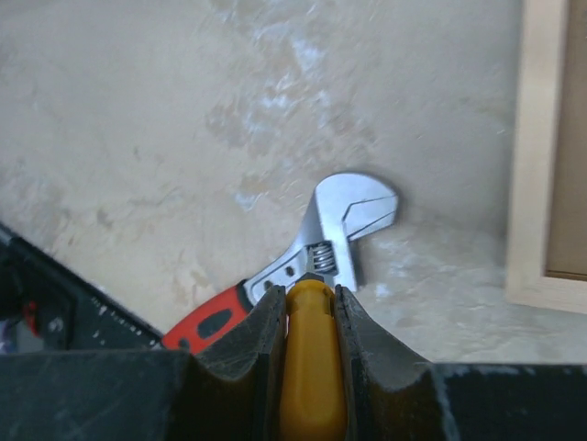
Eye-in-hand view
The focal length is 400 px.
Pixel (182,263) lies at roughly 0.318 meters from the camera.
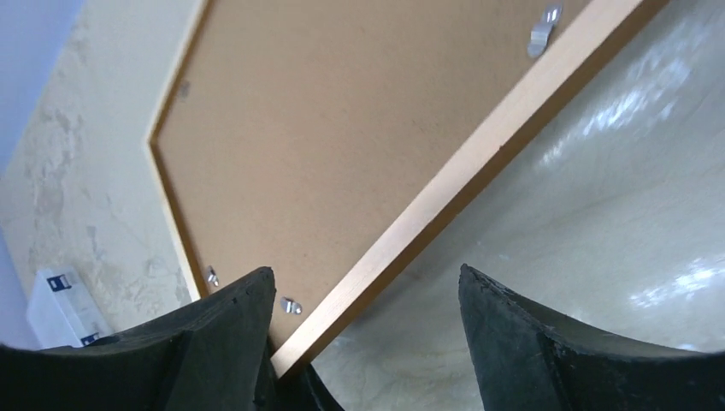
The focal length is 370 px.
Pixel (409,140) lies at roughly 0.257 meters from the camera.
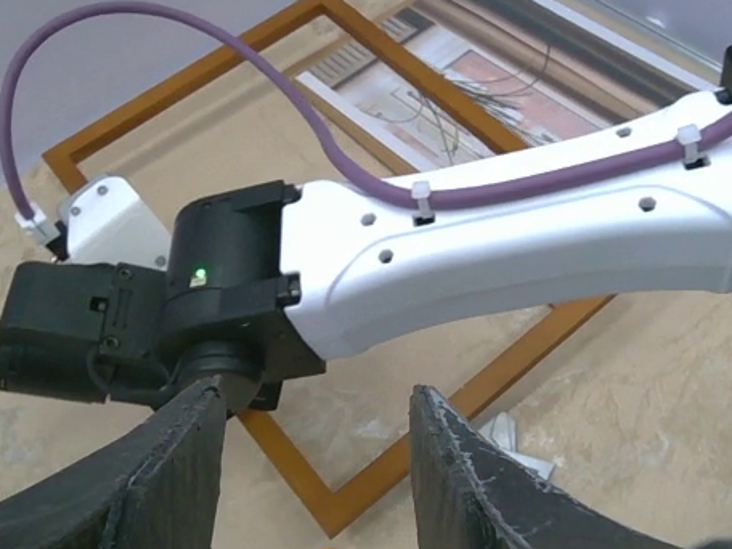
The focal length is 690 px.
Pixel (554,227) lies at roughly 0.247 meters from the camera.
